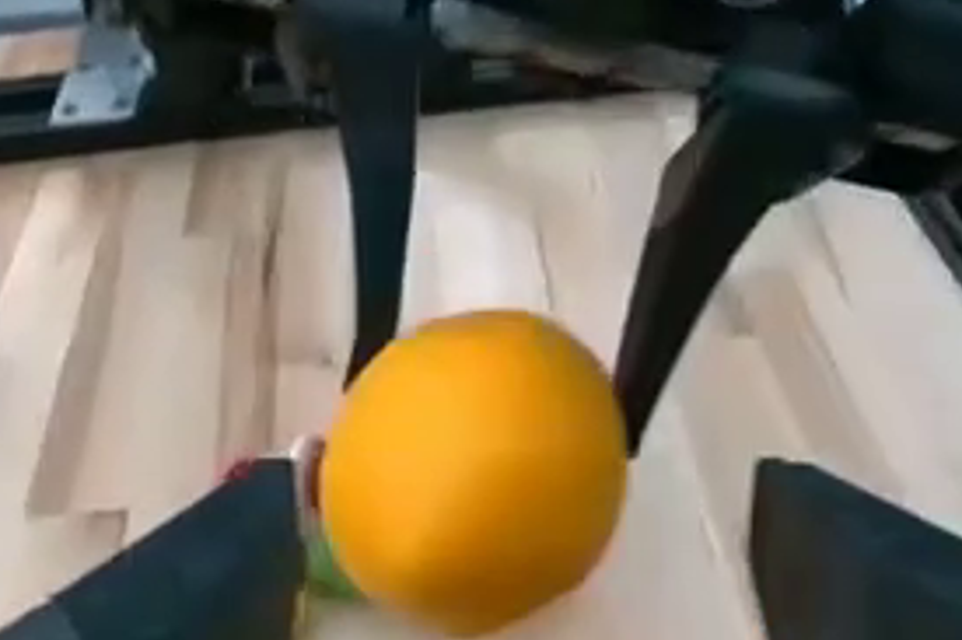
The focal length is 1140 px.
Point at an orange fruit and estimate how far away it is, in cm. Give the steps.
Pixel: (474, 470)
Endpoints: (467, 313), (467, 638)
Size in pixels = 638 - 313 = 325 px
True size ≈ 5.6 cm
Distance = focal length × true size / size in pixels = 1140 × 5.6 / 325 = 19.6 cm
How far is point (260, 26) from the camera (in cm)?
25.3
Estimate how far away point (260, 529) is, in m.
0.09
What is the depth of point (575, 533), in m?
0.19
